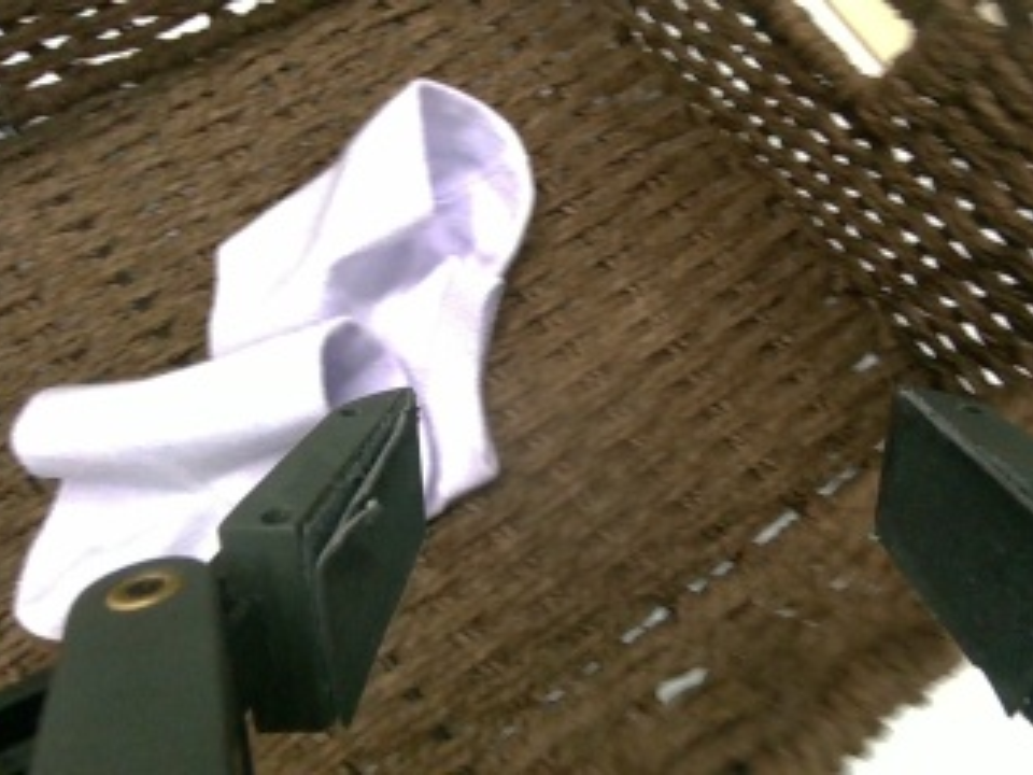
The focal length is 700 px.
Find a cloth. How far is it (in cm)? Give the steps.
Location: (363, 269)
Opposite edges: (29, 632), (528, 217)
Apparent size = sqrt((528 - 29)**2 + (632 - 217)**2) = 649 px
Real size ~ 17.5 cm
Distance from the camera = focal length * real size / apparent size = 700 * 17.5 / 649 = 18.9 cm
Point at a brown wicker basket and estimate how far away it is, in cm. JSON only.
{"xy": [970, 224], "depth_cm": 17.6}
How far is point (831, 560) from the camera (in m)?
0.162
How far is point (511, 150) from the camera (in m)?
0.212
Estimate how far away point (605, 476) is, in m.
0.212
